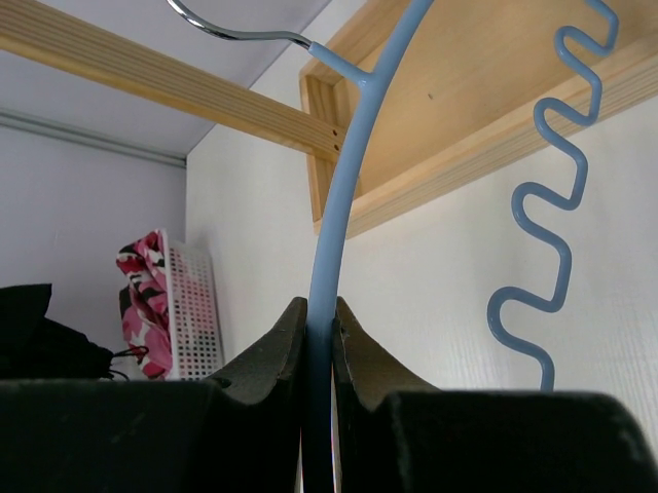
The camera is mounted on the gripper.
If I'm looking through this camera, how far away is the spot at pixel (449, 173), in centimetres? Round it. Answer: 37
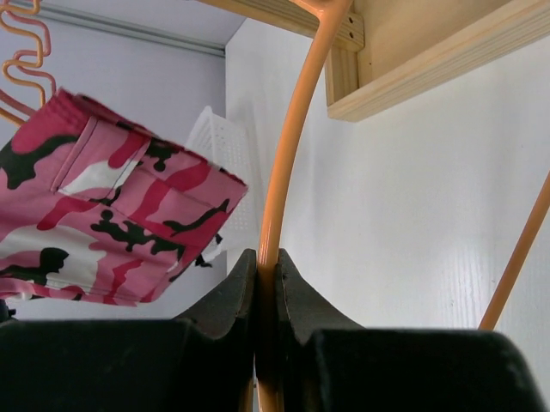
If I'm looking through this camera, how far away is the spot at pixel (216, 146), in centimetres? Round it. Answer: 75
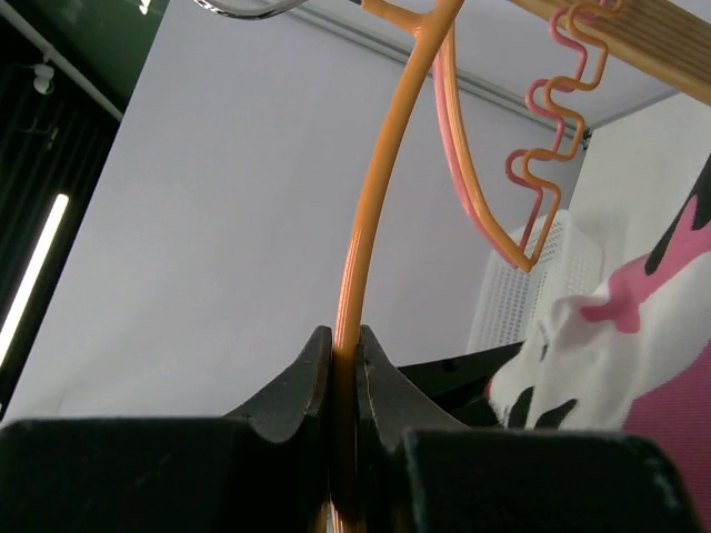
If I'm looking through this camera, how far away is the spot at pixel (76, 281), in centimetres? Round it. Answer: 85
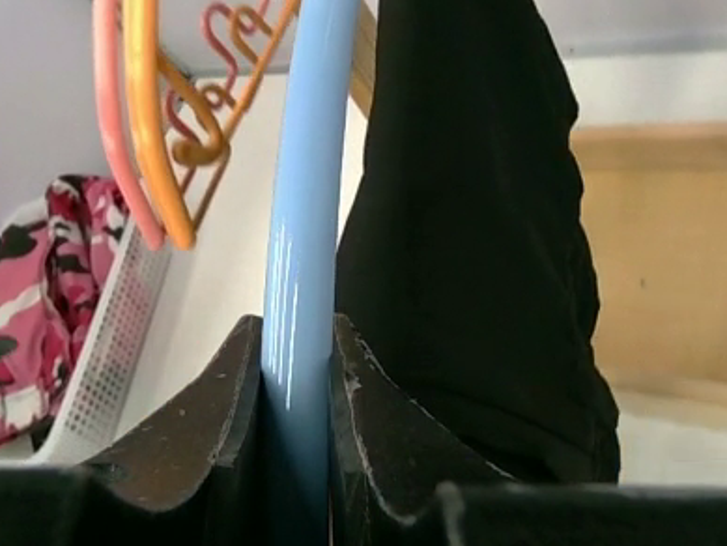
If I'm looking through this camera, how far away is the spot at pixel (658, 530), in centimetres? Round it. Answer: 3
